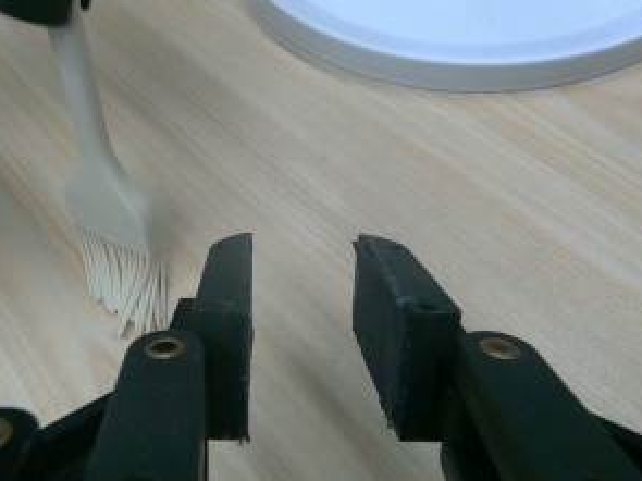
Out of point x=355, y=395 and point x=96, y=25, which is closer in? Point x=355, y=395 sits closer.
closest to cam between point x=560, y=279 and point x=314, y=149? Point x=560, y=279 is in front.
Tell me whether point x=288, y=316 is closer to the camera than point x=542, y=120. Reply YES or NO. YES.
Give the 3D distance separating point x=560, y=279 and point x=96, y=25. Around 21.2 centimeters, point to point.
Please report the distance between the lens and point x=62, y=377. I'd say 13.4 centimeters.
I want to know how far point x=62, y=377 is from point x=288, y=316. My estimate is 7.1 centimeters.
